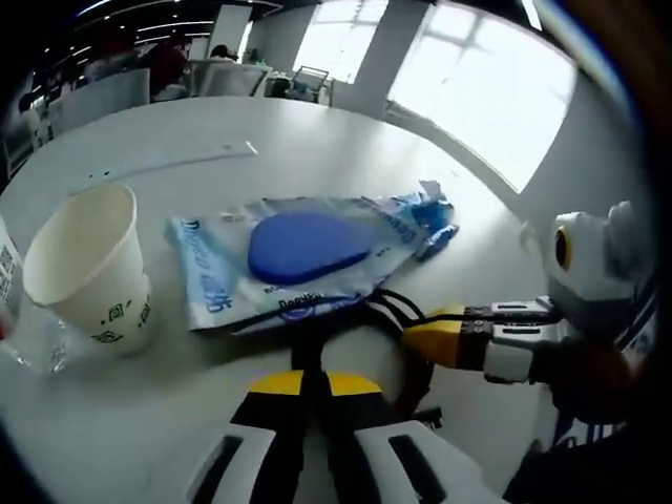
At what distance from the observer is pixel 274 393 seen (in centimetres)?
8.5

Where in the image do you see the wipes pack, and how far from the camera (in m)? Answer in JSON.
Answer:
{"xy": [305, 252], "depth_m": 0.177}

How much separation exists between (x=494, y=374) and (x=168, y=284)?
237 millimetres

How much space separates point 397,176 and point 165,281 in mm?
393

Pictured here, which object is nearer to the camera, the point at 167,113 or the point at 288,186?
the point at 288,186

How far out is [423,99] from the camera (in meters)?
1.80

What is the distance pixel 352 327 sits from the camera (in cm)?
16.7

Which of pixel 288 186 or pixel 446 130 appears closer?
pixel 288 186

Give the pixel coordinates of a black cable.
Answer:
(452,317)

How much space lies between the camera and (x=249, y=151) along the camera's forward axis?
0.30 metres

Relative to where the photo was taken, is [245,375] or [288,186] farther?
[288,186]

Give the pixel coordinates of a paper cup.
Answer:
(89, 268)

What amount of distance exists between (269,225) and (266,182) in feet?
0.34

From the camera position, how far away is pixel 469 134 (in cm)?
155.6

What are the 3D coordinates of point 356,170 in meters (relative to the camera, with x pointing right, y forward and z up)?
(0.049, 0.340, 0.156)

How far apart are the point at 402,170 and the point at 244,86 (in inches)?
45.41

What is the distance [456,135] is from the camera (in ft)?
5.57

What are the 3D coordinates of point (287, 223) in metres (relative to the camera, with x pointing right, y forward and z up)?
(-0.035, 0.195, 0.038)

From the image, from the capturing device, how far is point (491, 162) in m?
1.48

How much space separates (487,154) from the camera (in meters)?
1.48
